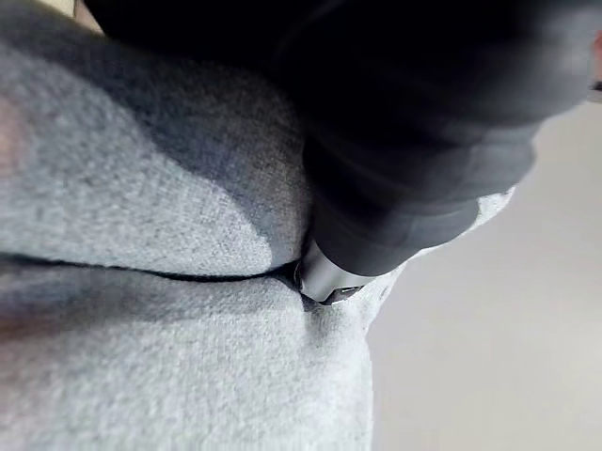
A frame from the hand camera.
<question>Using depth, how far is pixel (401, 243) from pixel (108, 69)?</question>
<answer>about 79 mm</answer>
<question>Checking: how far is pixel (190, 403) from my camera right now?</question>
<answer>about 71 mm</answer>
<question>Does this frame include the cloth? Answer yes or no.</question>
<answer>yes</answer>
